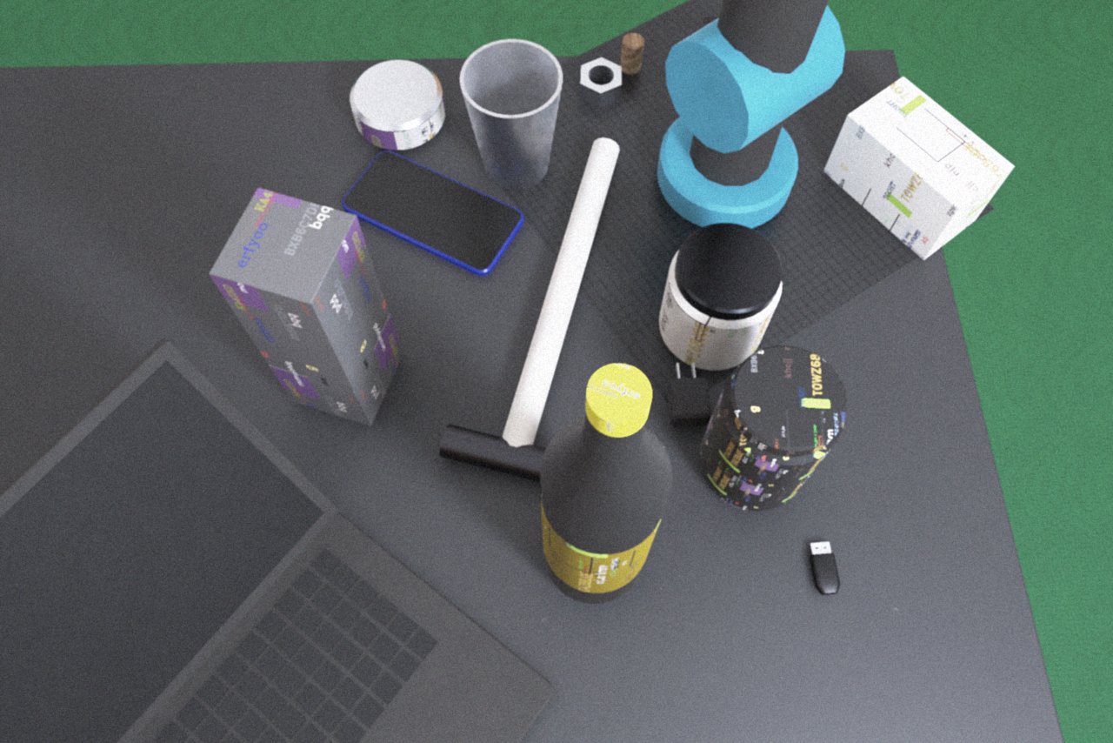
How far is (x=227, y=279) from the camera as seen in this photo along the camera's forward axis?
0.561 m

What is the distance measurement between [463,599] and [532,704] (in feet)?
0.301

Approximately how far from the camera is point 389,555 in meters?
0.677

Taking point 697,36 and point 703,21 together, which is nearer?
point 697,36

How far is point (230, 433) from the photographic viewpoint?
24.01 inches

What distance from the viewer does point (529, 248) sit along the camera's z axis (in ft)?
2.647

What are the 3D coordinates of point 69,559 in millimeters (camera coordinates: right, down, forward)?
(-298, 115, 557)

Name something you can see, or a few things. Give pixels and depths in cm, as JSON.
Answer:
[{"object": "box", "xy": [915, 167], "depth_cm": 74.8}, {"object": "plug", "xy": [824, 568], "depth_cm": 67.6}]

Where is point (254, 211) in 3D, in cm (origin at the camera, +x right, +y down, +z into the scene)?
(-19.3, -10.2, 58.1)

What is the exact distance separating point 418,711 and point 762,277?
39.8cm

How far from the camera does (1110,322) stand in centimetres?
180.3

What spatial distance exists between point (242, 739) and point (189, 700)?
0.047m

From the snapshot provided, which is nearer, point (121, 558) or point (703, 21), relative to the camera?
point (121, 558)

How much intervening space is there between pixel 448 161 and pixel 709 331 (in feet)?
1.031

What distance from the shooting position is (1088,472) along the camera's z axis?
167.0 cm

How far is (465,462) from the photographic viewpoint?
27.81 inches

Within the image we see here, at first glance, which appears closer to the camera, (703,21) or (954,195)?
(954,195)

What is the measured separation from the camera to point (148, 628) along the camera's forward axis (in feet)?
1.991
